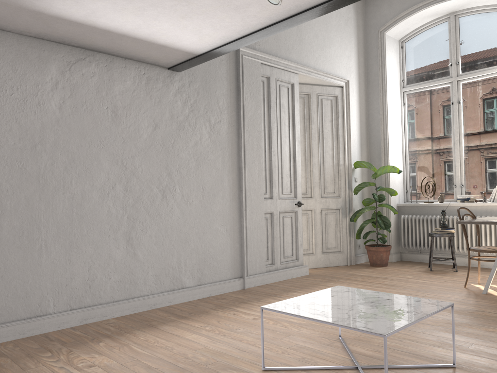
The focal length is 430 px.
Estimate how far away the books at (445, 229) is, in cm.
617.2
